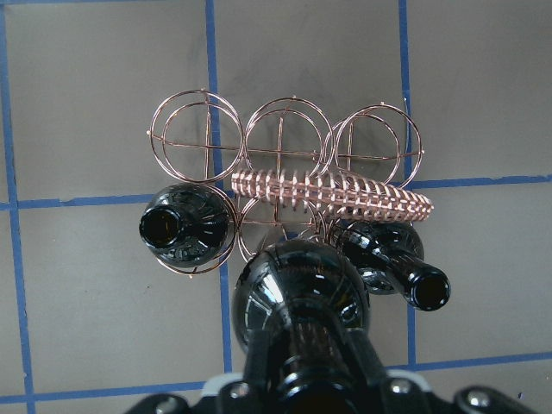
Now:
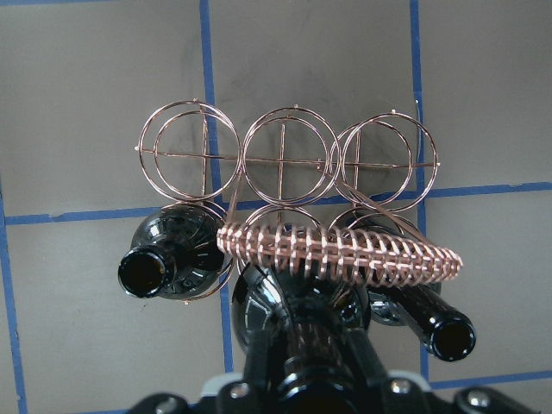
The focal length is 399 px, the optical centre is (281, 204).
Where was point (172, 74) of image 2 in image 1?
[178, 70]
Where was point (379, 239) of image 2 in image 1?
[365, 182]
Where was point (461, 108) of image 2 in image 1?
[446, 105]
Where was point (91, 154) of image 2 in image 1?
[101, 143]
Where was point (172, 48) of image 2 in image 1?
[178, 46]
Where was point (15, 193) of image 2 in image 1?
[28, 179]
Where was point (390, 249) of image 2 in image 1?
[373, 191]
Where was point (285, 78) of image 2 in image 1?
[283, 75]
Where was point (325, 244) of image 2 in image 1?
[321, 185]
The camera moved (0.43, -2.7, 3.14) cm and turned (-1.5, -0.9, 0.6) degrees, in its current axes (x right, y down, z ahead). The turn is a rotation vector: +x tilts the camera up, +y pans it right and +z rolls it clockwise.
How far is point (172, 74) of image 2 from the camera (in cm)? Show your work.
Match in image 1: (178, 70)
Lens distortion: small
Without the rotation = (178, 70) rotated by (1.5, 0.9, -0.6) degrees = (182, 60)
Disparity in y = 60 - 74 = -14 px
Pixels from centre = 60 - 204 = -144 px
Depth = (focal length × move down - pixels from centre × move ahead) / disparity = (399 × (-2.7) - (-144) × 3.14) / (-14) = (-1077.3 - (-452.16)) / (-14) = -625.14 / (-14) = 44.7 cm
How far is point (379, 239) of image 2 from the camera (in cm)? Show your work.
Match in image 1: (365, 182)
Lens distortion: small
Without the rotation = (365, 182) rotated by (1.5, 0.9, -0.6) degrees = (371, 170)
Disparity in y = 170 - 239 = -69 px
Pixels from centre = 170 - 204 = -34 px
Depth = (focal length × move down - pixels from centre × move ahead) / disparity = (399 × (-2.7) - (-34) × 3.14) / (-69) = (-1077.3 - (-106.76)) / (-69) = -970.54 / (-69) = 14.1 cm
